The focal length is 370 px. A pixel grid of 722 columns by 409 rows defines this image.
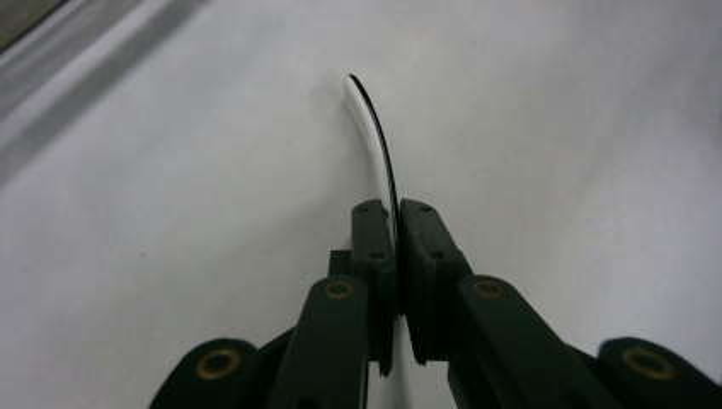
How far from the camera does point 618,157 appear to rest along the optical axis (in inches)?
5.71

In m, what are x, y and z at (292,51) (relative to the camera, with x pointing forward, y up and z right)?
(0.120, 0.050, -0.022)

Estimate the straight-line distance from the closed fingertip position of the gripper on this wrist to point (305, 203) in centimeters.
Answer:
2.8

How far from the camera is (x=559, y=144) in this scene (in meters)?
0.14

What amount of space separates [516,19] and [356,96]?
0.247ft

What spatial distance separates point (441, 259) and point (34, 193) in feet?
0.35

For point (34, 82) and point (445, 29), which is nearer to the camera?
point (34, 82)

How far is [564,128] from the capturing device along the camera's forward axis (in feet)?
0.46

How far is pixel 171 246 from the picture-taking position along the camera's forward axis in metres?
0.10

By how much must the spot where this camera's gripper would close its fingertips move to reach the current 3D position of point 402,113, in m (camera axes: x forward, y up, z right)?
(0.012, 0.039, 0.005)

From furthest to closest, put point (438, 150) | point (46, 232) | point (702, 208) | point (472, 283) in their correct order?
point (702, 208) > point (438, 150) > point (46, 232) > point (472, 283)

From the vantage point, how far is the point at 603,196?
14.0cm

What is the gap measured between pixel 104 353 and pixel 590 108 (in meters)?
0.18

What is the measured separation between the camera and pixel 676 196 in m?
0.15

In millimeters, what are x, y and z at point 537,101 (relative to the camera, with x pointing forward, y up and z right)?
(140, 39, 67)

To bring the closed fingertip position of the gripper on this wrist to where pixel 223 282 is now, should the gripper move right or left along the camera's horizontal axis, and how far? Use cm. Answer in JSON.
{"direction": "left", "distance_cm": 4.8}

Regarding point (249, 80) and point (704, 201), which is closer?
point (249, 80)

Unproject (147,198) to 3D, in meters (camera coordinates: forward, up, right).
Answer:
(0.103, 0.002, -0.060)

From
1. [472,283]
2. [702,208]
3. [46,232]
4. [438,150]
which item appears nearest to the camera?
[472,283]

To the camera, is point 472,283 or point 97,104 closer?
point 472,283

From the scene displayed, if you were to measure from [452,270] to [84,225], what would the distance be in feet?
0.32

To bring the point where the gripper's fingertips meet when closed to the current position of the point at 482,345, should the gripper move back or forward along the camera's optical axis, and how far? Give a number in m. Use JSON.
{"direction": "back", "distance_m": 0.059}

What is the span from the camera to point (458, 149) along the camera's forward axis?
0.13 m

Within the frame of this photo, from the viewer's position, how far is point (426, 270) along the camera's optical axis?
7.1cm

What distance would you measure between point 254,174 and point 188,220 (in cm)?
2.3

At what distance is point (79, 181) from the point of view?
10.0 centimetres

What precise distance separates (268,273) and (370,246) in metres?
0.04
